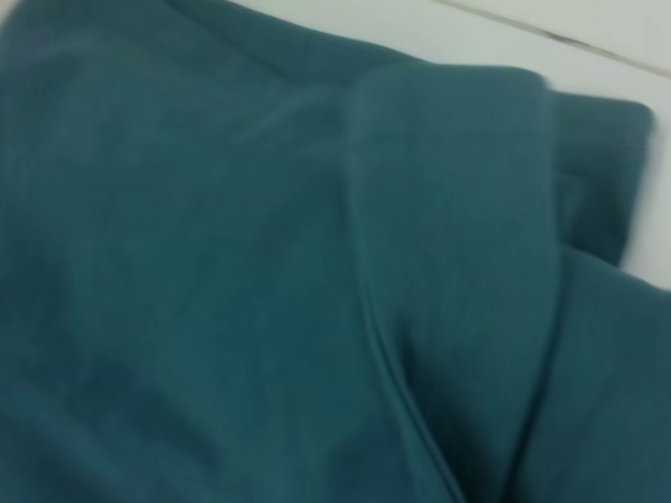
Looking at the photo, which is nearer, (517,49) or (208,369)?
(208,369)

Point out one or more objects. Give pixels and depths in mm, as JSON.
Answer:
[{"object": "blue shirt", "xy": [165, 272], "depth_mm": 265}]

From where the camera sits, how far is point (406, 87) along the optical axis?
291mm

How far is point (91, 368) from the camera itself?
254 mm

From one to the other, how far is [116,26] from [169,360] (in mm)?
141

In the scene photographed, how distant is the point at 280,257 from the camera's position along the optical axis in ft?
0.874

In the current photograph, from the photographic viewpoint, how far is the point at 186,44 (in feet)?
1.006

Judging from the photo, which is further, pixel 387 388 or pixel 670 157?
pixel 670 157

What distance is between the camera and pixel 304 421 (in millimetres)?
244

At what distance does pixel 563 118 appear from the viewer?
0.292 meters

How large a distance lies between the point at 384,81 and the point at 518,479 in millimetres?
150

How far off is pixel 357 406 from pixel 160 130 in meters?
0.125

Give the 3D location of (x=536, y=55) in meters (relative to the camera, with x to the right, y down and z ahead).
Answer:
(0.078, -0.076, 0.305)

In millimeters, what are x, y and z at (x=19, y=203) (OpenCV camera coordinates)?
(-112, -17, 274)

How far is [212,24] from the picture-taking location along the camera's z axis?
31.1 centimetres

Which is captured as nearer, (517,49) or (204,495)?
(204,495)

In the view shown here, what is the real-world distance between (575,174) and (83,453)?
0.634 ft

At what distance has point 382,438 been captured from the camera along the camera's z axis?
0.241m
